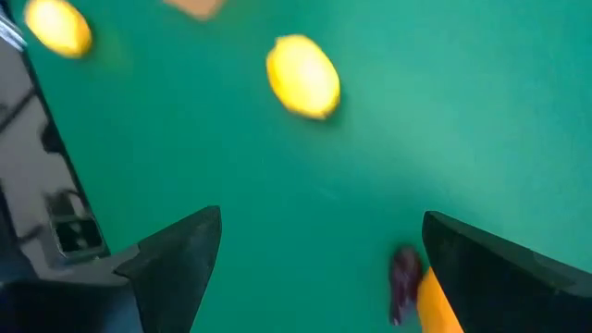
Range to pixel <37, 138>?
Answer: approximately 0.387 m
Now find how far pixel <519, 55> is from pixel <162, 128>.
Answer: approximately 0.316 m
What is the Euclidean distance between pixel <112, 219> and pixel <80, 238>?
Answer: approximately 0.034 m
closer to camera: pixel <162, 128> or pixel <519, 55>?
Answer: pixel <519, 55>
